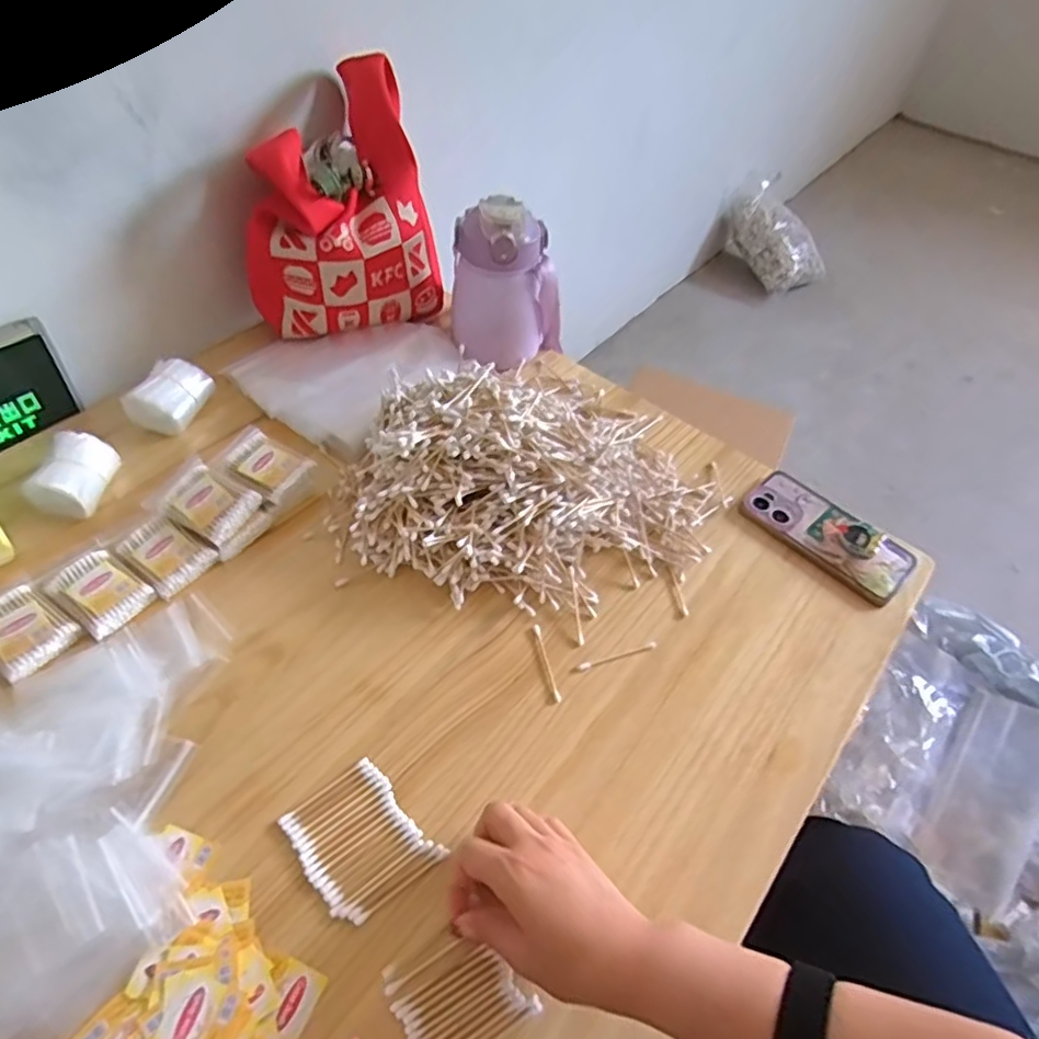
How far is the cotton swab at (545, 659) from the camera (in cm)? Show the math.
Edges: (533, 624), (557, 704)
True size ≈ 7.0 cm
Size in pixels = √((557 - 533)² + (704 - 624)²) = 84 px
Focal length ≈ 680 px
Distance = focal length · true size / size in pixels = 680 · 7.0 / 84 = 56.7 cm
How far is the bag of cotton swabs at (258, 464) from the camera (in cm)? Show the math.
Edges: (231, 440), (310, 489)
True size ≈ 8.9 cm
Size in pixels = √((310 - 231)² + (489 - 440)²) = 93 px
Distance = focal length · true size / size in pixels = 680 · 8.9 / 93 = 65.1 cm
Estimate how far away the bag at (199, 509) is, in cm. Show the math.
Edges: (169, 480), (244, 526)
True size ≈ 8.0 cm
Size in pixels = √((244 - 169)² + (526 - 480)²) = 88 px
Distance = focal length · true size / size in pixels = 680 · 8.0 / 88 = 61.8 cm
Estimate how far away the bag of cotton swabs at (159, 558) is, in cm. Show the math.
Edges: (135, 527), (193, 582)
True size ≈ 6.9 cm
Size in pixels = √((193 - 135)² + (582 - 527)²) = 80 px
Distance = focal length · true size / size in pixels = 680 · 6.9 / 80 = 58.6 cm
